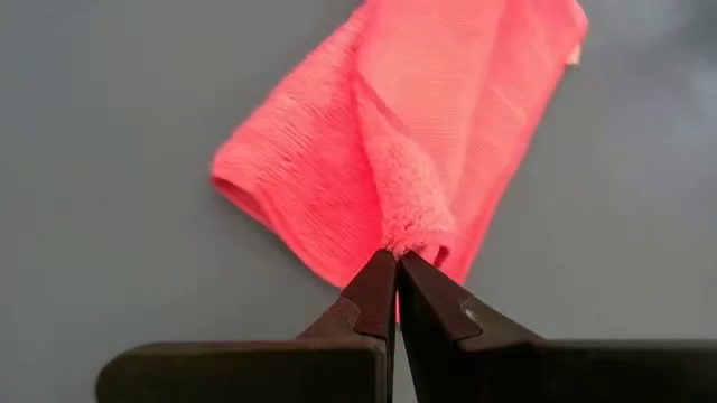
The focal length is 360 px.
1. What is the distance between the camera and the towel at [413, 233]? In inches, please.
~4.8 in
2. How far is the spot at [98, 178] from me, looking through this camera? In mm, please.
~142 mm
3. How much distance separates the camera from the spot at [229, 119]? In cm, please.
~17.0 cm
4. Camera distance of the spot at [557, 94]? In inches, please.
~10.9 in
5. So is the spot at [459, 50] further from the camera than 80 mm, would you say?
Yep
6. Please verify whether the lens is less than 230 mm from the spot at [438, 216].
Yep
